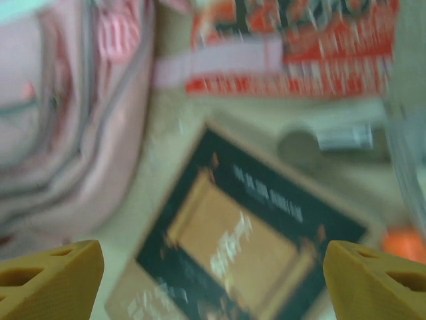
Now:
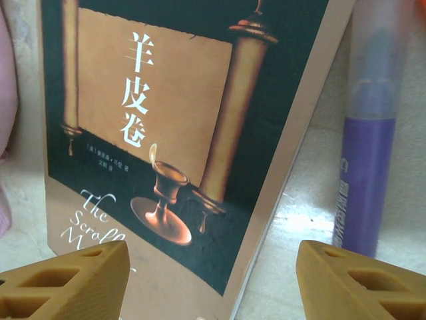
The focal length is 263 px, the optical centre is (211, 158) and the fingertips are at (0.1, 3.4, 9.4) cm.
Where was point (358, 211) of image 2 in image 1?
out of view
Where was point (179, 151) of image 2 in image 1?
[248, 288]
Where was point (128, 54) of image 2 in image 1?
[232, 219]
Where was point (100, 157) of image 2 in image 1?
[187, 270]
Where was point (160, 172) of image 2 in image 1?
[230, 296]
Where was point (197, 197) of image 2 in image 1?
out of view
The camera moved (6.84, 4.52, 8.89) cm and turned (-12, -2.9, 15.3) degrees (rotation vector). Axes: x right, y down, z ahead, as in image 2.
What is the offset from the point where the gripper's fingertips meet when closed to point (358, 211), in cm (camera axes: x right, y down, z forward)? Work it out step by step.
Match in image 1: out of view, so can't triangulate
Depth by eye ≈ 9.4 cm
Right of the camera = (x - centre x) · depth / focal length = (358 - 211) · 9.4 / 263 = 5.3 cm
Down from the camera = (y - centre y) · depth / focal length = (211 - 158) · 9.4 / 263 = 1.9 cm
Offset = (right, down, depth) - fingertips = (5.3, 1.9, 9.4) - (0.1, 3.4, 9.4) = (5.2, -1.5, 0.0) cm
Between the fingers? no
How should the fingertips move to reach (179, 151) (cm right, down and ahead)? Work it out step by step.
Match in image 1: (248, 288)
Lens distortion: small
With the camera's turn undone = (248, 288) rotated by (12, 2.9, -15.3) degrees = (283, 212)
Parallax in x = 283 - 179 = 104 px
Pixels from centre = 283 - 211 = 72 px
Depth = (focal length · move right - pixels from centre · move ahead) / parallax = (263 · 6.84 - 72 · 8.89) / 104 = (1798.92 - 640.08) / 104 = 1158.84 / 104 = 11.1 cm
Right of the camera = (x - centre x) · depth / focal length = (179 - 211) · 11.1 / 263 = -1.4 cm
Down from the camera = (y - centre y) · depth / focal length = (151 - 158) · 11.1 / 263 = -0.3 cm
Offset = (right, down, depth) - fingertips = (-1.4, -0.3, 11.1) - (0.1, 3.4, 9.4) = (-1.5, -3.7, 1.7) cm
Between the fingers? no
